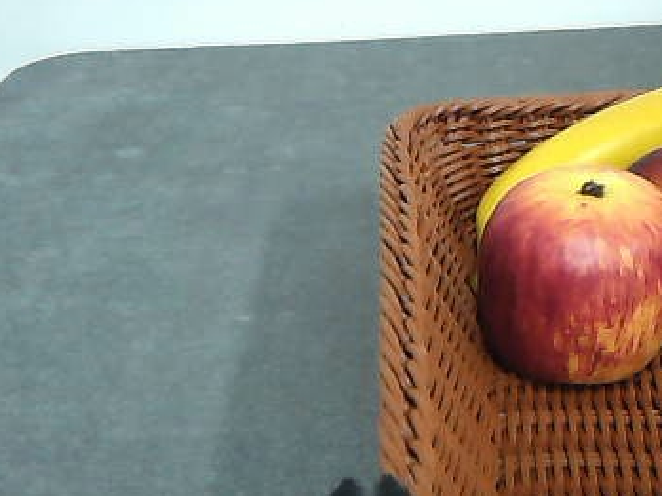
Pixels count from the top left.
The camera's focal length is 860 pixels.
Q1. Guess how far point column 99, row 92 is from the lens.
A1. 65.9 centimeters

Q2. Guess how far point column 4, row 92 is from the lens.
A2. 68.0 centimeters

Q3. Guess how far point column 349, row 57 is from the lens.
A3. 68.6 centimeters

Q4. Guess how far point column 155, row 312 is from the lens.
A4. 38.3 centimeters

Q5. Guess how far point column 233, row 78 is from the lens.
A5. 66.6 centimeters

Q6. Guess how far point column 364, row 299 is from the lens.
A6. 38.0 centimeters

